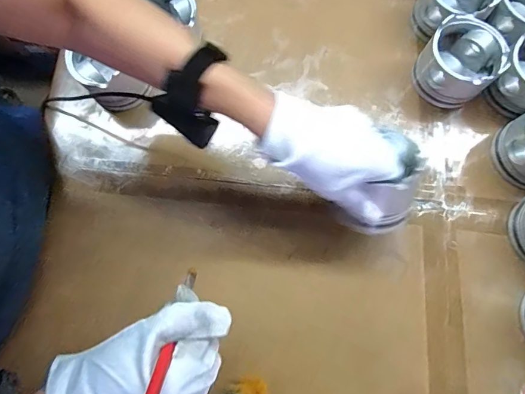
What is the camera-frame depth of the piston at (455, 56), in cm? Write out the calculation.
Opposite edges: (493, 27), (426, 102)
Actual size parallel to the image plane ≈ 13.3 cm
Apparent size = √((493 - 426)² + (102 - 27)²) = 101 px
Focal length ≈ 390 px
Depth = focal length × actual size / apparent size = 390 × 13.3 / 101 = 51.4 cm
